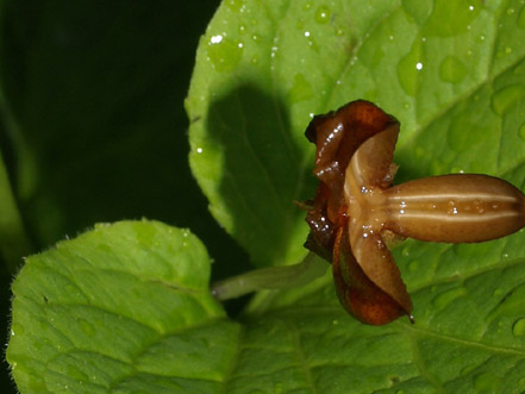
What's the camera depth reading for the heart-shaped leaf at (497,323)? A rough figure will do. Answer in a sentence.
Answer:
It's 125 mm away.
What's the range from the camera to pixel (427,252)? A rough figure will do. Answer in a sentence.
Answer:
Its depth is about 134 mm.
Which sits further from the lens, the green flower stem at (270,279) or the striped seed capsule? Answer in a sentence.
Answer:
The green flower stem is the more distant one.
How far away from the viewer does pixel (281,371) sit? A rough figure will do. Tell me briefly.
Answer:
129 mm from the camera.
Who's closer to the camera, pixel (370,270) or pixel (226,169)? Tell me briefly.
Answer:
Looks like pixel (370,270).
